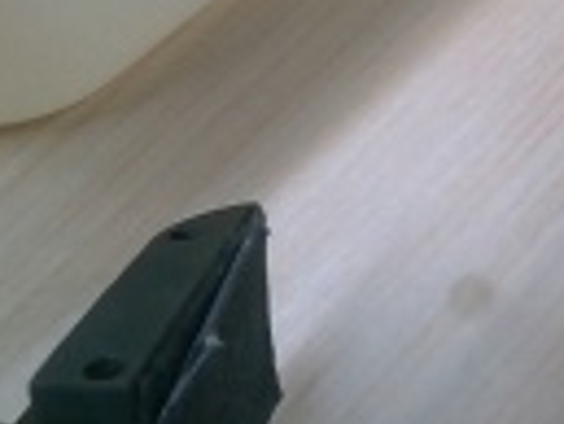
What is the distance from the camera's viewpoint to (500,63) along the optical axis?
141 mm

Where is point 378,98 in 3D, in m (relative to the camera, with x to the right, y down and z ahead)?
(0.015, -0.017, 0.141)

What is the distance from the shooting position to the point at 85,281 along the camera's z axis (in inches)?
5.28

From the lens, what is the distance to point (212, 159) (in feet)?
0.457

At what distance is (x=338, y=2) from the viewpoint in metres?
0.148

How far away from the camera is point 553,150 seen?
13.5 centimetres

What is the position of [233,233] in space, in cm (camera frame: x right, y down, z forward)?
(-0.4, 0.2, 9.4)

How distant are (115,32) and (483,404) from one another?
7.0 cm

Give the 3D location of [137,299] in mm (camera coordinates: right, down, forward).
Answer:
(-12, 7, 83)

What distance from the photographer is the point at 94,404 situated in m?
0.070

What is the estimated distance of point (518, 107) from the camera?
0.453ft

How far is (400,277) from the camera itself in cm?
13.0

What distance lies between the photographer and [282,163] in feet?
0.454
